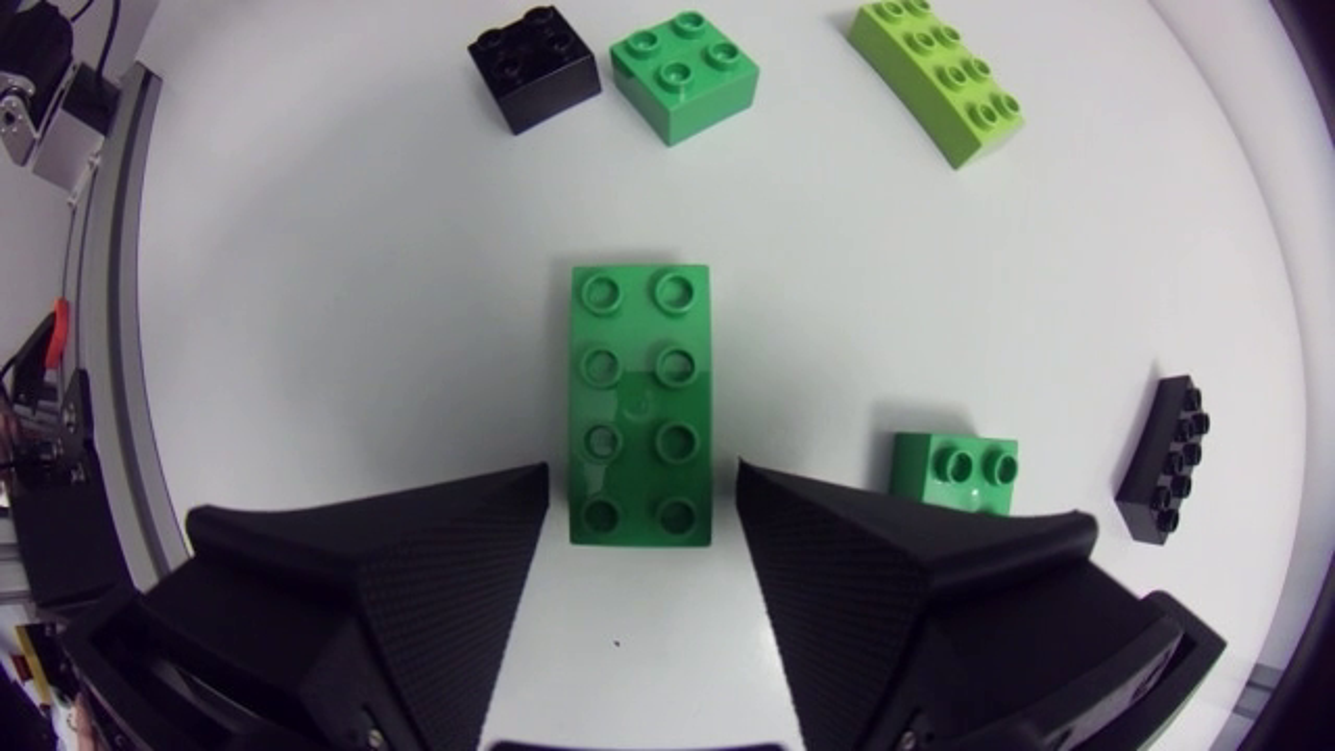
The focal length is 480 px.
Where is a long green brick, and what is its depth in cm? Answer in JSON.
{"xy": [641, 397], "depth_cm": 10.1}
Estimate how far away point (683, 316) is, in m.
0.104
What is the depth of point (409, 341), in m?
0.126
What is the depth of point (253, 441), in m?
0.124
